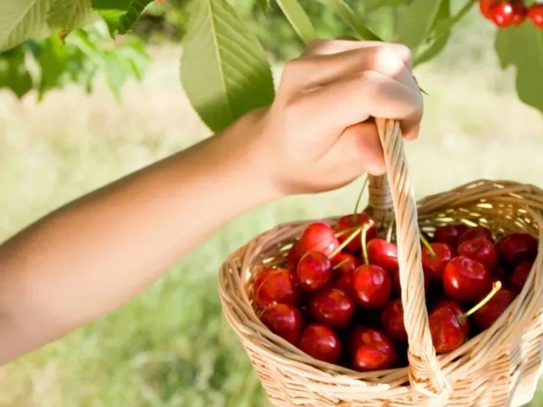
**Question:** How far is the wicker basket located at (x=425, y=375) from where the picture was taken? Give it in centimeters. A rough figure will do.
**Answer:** 82 cm

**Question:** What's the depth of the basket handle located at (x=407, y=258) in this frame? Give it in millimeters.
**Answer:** 816 mm

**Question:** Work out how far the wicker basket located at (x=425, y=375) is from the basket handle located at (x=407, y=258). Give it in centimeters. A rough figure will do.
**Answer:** 7 cm

